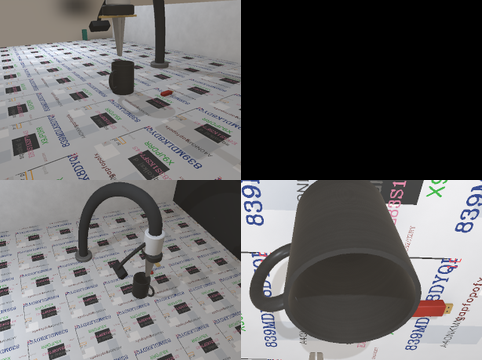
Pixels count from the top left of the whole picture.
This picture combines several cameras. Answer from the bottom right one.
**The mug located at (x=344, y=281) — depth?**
21.2 centimeters

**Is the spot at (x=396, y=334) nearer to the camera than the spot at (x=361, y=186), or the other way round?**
the spot at (x=361, y=186)

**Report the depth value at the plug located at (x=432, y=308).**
29.7 centimeters

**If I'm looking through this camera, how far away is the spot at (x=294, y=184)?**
19.7 centimeters

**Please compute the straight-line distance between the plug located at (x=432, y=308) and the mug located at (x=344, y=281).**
12.7 centimeters

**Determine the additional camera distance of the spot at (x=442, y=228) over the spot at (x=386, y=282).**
5.2 centimeters

